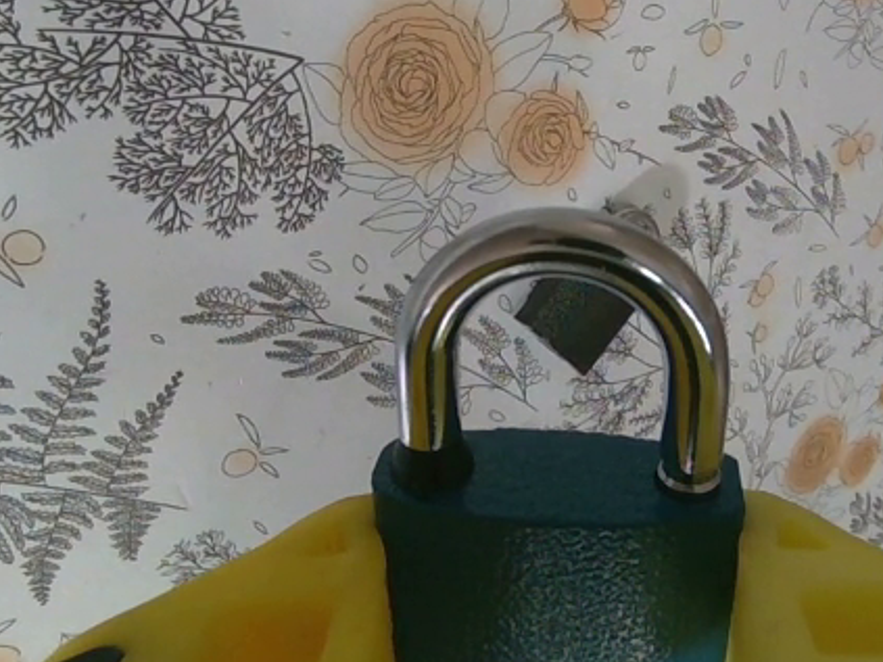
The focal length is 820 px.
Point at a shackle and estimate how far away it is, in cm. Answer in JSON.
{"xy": [577, 245], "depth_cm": 7.3}
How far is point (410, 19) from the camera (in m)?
0.192
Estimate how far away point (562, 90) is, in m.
0.224
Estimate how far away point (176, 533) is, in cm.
19.9
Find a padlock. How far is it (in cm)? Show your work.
Location: (562, 564)
Endpoints: (372, 480), (740, 480)
Size in pixels = 740 - 372 = 368 px
True size ≈ 3.8 cm
Distance from the camera = focal length × true size / size in pixels = 820 × 3.8 / 368 = 8.5 cm
